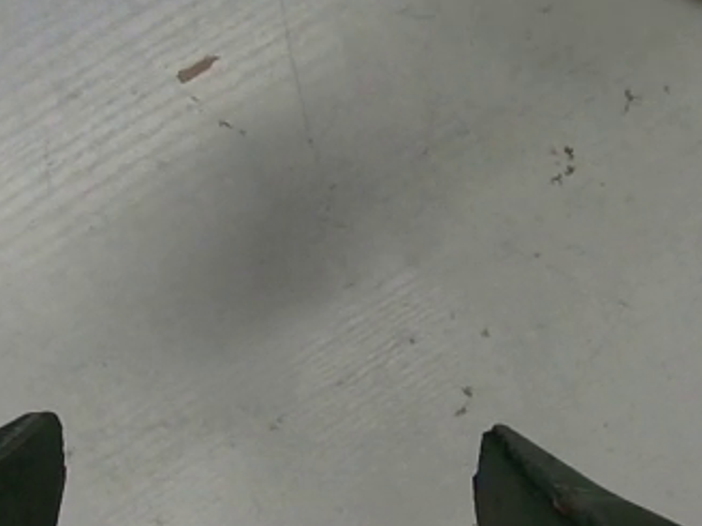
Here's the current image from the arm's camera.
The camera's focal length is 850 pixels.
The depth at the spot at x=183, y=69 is 24.2 cm.
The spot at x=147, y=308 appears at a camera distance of 25.1 cm.
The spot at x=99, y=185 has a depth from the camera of 24.4 cm.
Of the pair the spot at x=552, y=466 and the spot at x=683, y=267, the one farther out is the spot at x=683, y=267.
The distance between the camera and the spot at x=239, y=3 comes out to 24.2 cm.
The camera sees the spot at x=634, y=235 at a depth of 26.7 cm.
